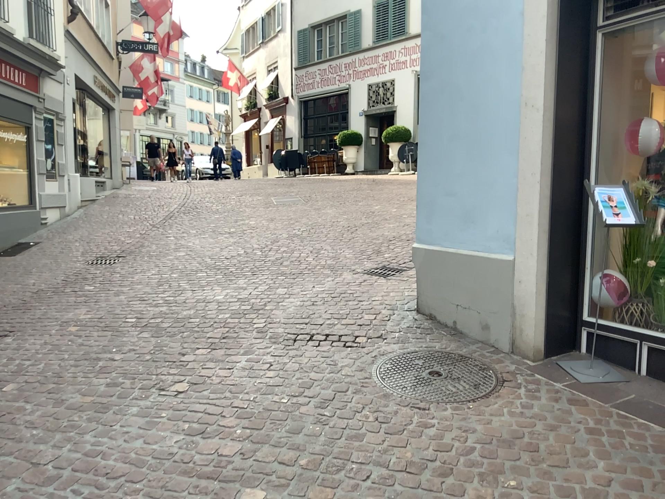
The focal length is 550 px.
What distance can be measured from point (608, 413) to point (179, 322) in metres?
3.12

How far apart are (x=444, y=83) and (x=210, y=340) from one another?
2.51m

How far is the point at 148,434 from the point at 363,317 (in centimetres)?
205

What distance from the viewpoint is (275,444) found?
2.57 meters

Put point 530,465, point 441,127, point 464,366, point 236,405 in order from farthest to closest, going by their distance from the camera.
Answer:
point 441,127 > point 464,366 > point 236,405 > point 530,465

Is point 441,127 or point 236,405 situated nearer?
point 236,405

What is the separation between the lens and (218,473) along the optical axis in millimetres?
2354

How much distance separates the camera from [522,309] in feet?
11.4

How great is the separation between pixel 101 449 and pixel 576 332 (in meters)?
2.95

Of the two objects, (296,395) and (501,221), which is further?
(501,221)

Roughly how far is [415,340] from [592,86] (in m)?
2.01

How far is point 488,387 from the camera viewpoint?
3119mm

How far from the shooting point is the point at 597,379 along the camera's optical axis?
126 inches

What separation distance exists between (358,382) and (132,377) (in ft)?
4.61

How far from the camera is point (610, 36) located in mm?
3539

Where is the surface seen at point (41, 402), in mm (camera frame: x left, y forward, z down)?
(1638, 3168, 878)

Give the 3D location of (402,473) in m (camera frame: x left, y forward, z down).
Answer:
(-0.32, 2.30, 0.93)

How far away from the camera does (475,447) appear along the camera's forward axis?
2.48 meters

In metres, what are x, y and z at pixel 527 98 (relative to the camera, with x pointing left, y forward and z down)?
(-1.21, 3.33, -0.91)

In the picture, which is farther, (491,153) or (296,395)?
(491,153)

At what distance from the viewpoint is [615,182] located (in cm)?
386

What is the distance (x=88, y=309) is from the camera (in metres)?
4.98

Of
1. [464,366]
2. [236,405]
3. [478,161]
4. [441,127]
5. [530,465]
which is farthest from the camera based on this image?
[441,127]
